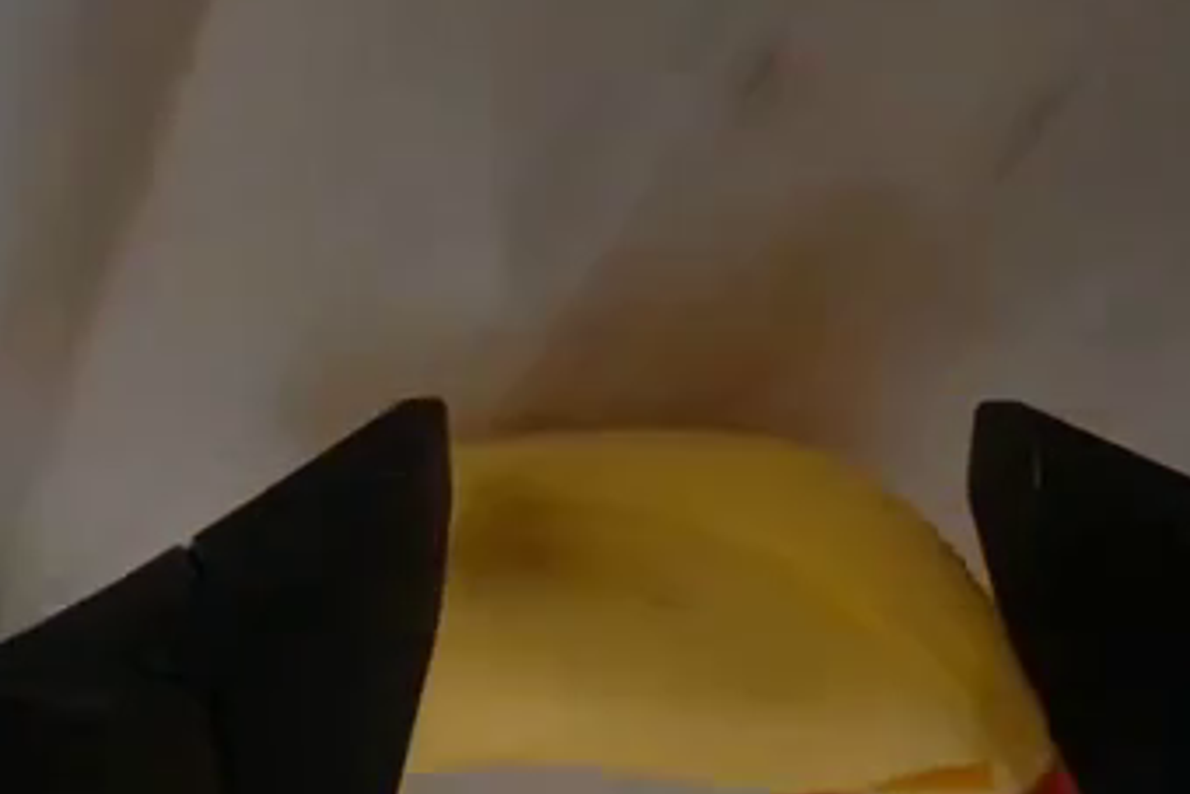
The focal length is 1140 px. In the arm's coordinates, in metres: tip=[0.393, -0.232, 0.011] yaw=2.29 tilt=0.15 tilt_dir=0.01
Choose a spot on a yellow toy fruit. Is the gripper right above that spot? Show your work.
Yellow toy fruit: at (708, 624)
Spot straight below the gripper: (716, 438)
Error right in the picture ≈ 0.000 m
Error up in the picture ≈ -0.012 m
Picture right, in the arm's axes = (cos(yaw), sin(yaw)) = (cos(2.29), sin(2.29)) = (-0.659, 0.752)
Picture up, in the arm's axes = (-sin(yaw), cos(yaw)) = (-0.752, -0.659)
Move = error right · picture right + error up · picture up = 0.000 · (-0.659, 0.752) + (-0.012) · (-0.752, -0.659) = (0.009, 0.008) m
New position = tip + move = (0.393, -0.232) + (0.009, 0.008) = (0.402, -0.224) m
Distance to move = √(0.009² + 0.008²) = 0.012 m
Lined up (within 0.02 m)? 0.012 < 0.02, so yes
